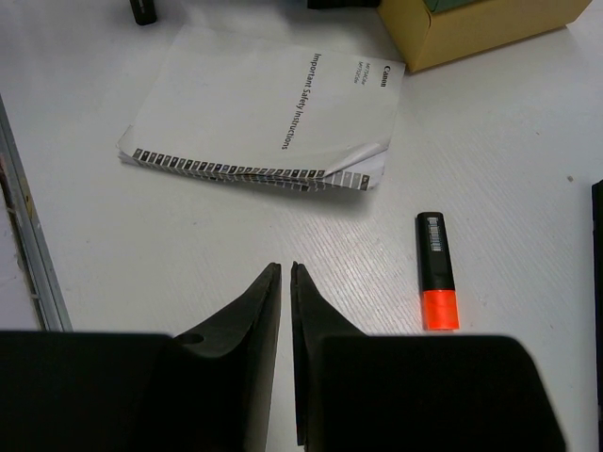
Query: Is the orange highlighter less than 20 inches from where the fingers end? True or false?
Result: True
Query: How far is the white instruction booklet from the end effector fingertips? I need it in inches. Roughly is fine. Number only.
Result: 11
